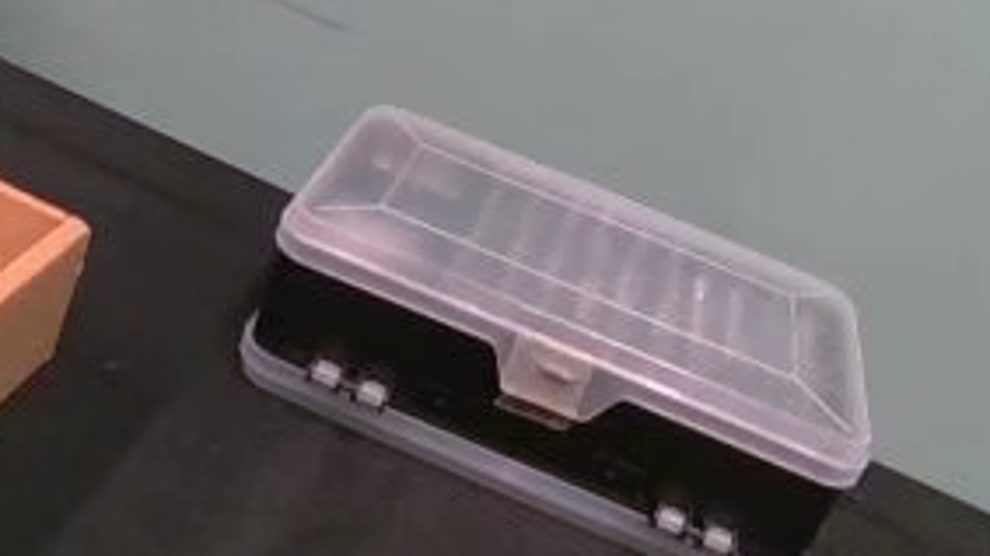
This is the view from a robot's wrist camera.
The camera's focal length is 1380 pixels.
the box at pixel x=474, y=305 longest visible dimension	150 mm
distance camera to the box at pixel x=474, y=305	337 mm
